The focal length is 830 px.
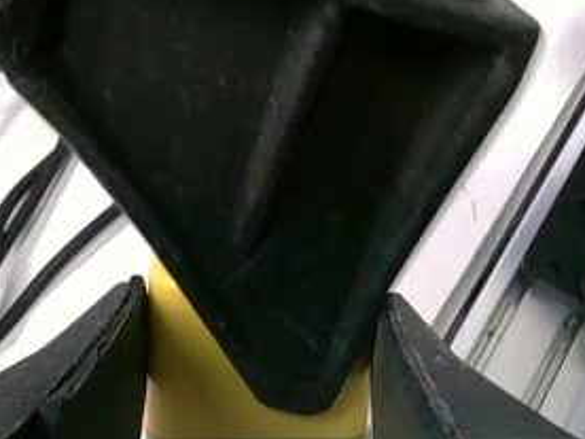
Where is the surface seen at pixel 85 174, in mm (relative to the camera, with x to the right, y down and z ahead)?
(-107, -23, 430)

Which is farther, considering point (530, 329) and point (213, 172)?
point (530, 329)

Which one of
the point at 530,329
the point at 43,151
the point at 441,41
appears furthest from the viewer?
the point at 43,151

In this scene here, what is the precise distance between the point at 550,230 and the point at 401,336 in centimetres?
30.6

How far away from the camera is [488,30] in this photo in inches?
3.80

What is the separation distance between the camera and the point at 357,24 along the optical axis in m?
0.105

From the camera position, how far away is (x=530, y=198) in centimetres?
42.7

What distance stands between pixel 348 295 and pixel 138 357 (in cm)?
3.5

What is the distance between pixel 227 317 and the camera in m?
0.128

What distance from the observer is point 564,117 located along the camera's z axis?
0.451m

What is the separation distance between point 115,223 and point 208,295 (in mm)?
301

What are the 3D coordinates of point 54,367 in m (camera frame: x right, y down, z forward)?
(-0.030, 0.018, 0.103)

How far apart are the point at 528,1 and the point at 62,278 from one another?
311mm

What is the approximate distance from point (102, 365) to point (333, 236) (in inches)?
1.47

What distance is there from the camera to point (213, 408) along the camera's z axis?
14.6 cm

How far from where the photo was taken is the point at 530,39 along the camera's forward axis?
0.321 ft

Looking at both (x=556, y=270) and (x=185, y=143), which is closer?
(x=185, y=143)

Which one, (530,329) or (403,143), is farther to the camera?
(530,329)

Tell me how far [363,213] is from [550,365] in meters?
0.294

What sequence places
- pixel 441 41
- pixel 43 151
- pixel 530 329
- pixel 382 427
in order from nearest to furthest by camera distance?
pixel 441 41 → pixel 382 427 → pixel 530 329 → pixel 43 151

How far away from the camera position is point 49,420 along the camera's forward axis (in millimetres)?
87

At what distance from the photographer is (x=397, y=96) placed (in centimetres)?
11.0

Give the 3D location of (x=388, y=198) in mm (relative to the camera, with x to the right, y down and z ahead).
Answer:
(14, -3, 118)
